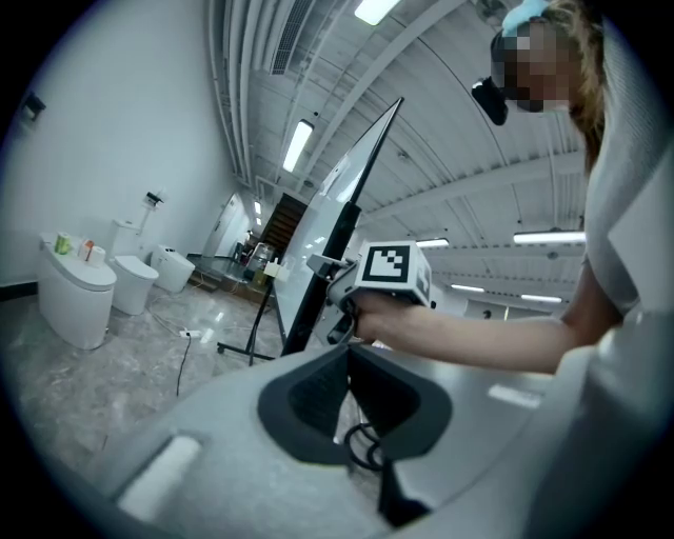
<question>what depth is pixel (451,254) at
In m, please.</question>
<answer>I'd say 3.326 meters.</answer>
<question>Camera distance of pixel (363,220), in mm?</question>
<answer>Around 3607 millimeters.</answer>
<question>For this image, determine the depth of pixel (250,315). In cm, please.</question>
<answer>Estimated at 232.7 centimeters.</answer>
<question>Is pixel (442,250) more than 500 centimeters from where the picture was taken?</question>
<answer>no</answer>
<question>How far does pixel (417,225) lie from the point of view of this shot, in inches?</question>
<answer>Estimated at 121.5 inches.</answer>
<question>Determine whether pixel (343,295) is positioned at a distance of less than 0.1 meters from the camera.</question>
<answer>no</answer>
